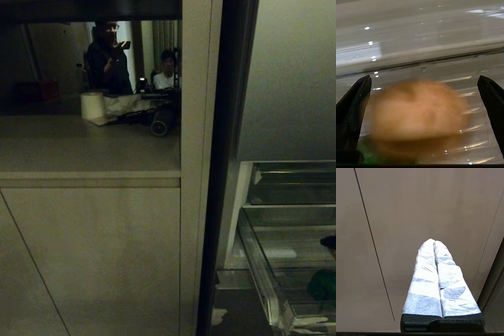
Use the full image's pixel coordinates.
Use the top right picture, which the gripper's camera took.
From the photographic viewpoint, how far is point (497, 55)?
276 millimetres

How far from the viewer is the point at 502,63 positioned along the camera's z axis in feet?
0.909

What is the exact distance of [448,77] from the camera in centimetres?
27.6

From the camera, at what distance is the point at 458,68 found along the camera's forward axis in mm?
278

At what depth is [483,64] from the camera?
0.277 metres

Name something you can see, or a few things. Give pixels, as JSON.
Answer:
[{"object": "round tan bun", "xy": [419, 112]}]

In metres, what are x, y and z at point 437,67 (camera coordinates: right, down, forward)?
(0.031, -0.030, 0.275)

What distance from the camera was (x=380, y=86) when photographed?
0.268 metres

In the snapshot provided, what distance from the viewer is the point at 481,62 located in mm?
277

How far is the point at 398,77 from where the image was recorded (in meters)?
0.257

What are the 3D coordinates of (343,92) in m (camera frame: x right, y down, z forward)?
(-0.138, 0.015, 0.262)
